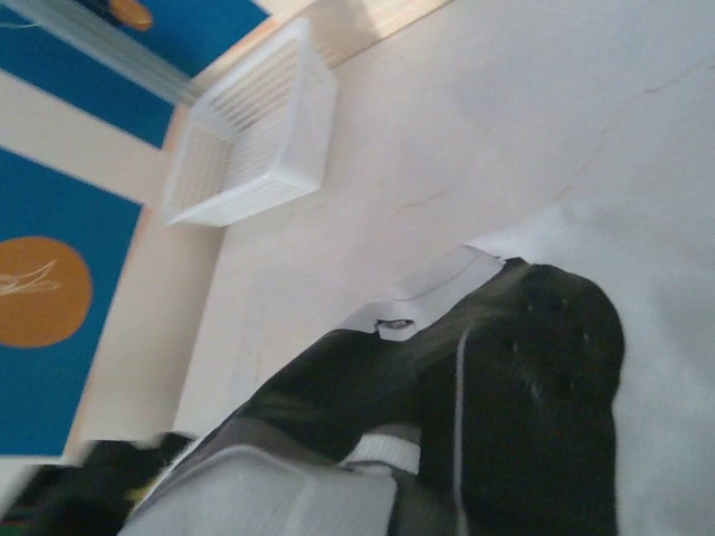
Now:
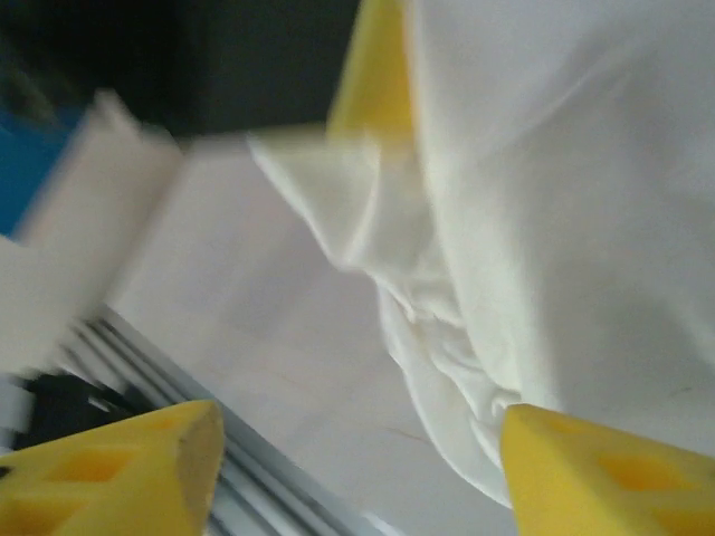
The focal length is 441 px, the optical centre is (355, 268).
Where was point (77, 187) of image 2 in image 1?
[103, 388]
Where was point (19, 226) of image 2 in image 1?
[59, 443]
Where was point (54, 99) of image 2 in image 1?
moved
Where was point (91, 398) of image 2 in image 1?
out of view
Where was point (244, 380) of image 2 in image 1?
out of view
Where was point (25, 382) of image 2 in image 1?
out of view
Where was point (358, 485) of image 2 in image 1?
out of view
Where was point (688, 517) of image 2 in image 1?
on the gripper
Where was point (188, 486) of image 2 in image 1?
on the gripper
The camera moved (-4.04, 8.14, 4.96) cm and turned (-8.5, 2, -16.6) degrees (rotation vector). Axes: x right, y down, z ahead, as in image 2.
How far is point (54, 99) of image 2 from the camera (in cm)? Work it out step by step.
Same point in image 1: it moved, so can't triangulate
Depth ≈ 9.7 cm
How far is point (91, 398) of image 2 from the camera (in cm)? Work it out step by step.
Same point in image 1: out of view, so can't triangulate
Depth ≈ 40.7 cm
